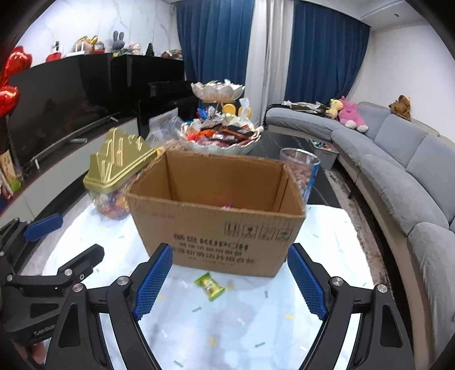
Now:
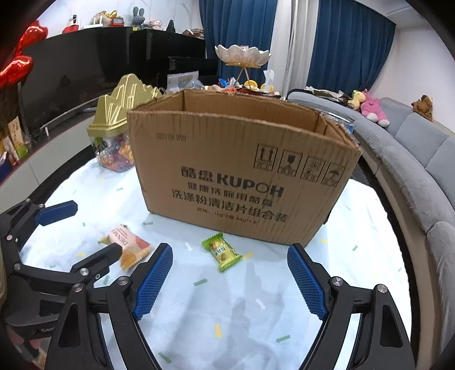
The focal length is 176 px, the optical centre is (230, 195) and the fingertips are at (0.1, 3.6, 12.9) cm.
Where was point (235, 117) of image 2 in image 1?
[207, 207]
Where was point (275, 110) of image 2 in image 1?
[244, 166]
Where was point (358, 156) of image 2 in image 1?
[302, 220]
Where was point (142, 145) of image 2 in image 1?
[142, 218]
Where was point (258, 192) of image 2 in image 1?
[230, 248]
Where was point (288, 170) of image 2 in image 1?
[249, 235]
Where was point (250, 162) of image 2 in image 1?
[221, 231]
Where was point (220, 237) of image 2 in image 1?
[207, 276]
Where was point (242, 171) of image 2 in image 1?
[217, 236]
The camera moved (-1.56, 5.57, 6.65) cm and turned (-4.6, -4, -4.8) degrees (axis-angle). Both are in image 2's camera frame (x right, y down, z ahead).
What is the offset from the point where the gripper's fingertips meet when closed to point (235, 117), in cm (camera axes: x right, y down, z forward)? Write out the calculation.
In image 1: (207, 207)
Lens distortion: too large to triangulate
Estimated depth ≈ 12.7 cm
Right of the camera ≈ 0.4 cm
Down from the camera ≈ -6.1 cm
Offset = (right, down, depth) − fingertips = (0.4, -6.1, 12.7) − (0.1, 3.6, 12.9) = (0.3, -9.7, -0.2) cm
Between the fingers? no
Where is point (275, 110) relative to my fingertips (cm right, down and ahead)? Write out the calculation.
In image 1: (244, 166)
Lens distortion: too large to triangulate
Estimated depth ≈ 24.1 cm
Right of the camera ≈ 6.9 cm
Down from the camera ≈ -13.1 cm
Offset = (right, down, depth) − fingertips = (6.9, -13.1, 24.1) − (0.1, 3.6, 12.9) = (6.8, -16.7, 11.2) cm
Between the fingers? no
